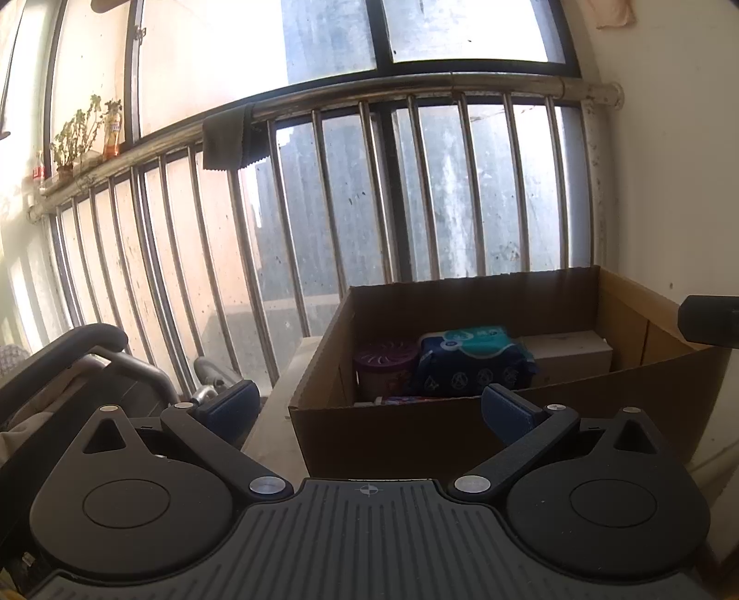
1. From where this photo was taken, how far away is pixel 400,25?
Roughly 102.4cm.
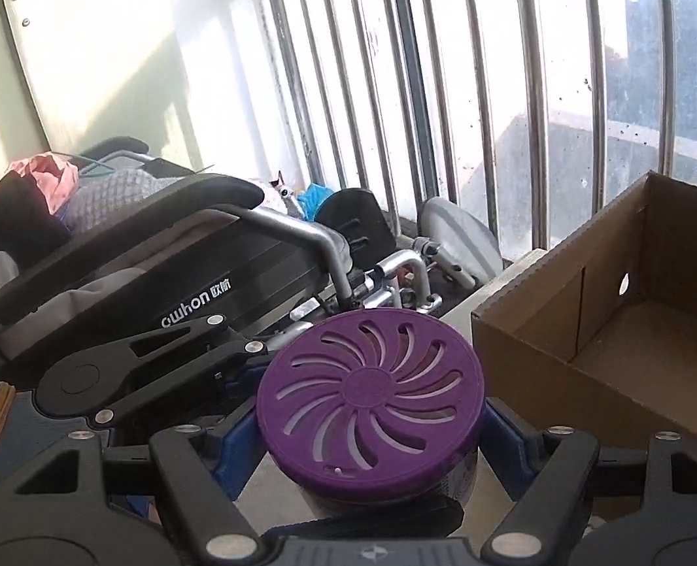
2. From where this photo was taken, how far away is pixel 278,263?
Roughly 60.0cm.
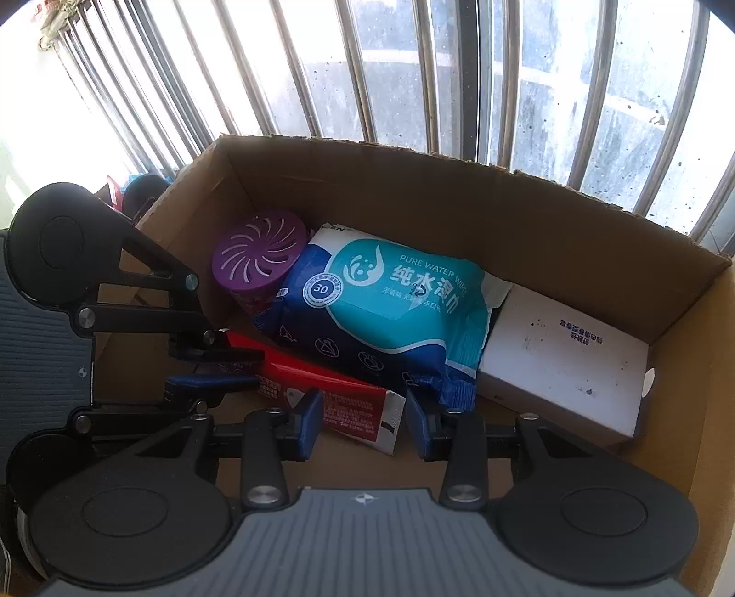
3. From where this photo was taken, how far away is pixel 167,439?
Roughly 7.0cm.
